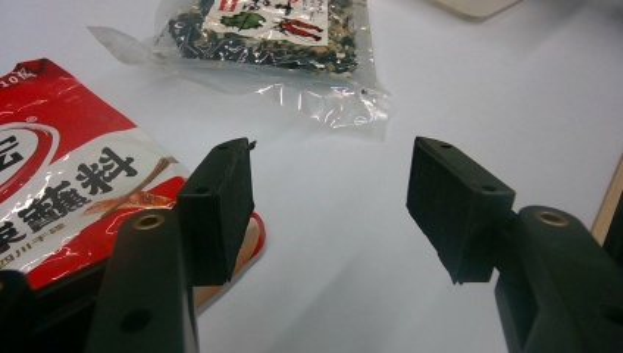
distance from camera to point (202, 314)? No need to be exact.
5in.
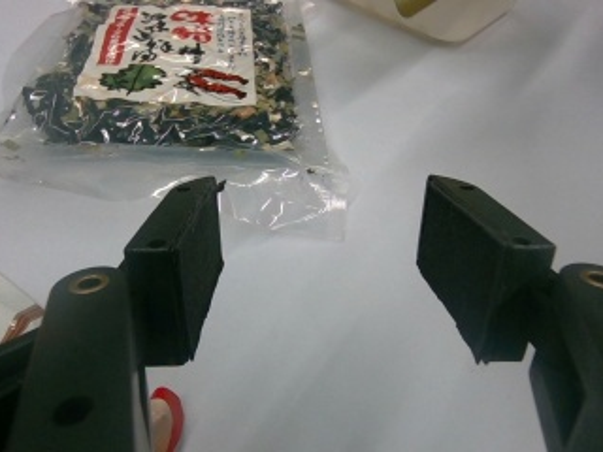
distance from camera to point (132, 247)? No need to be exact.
3in.
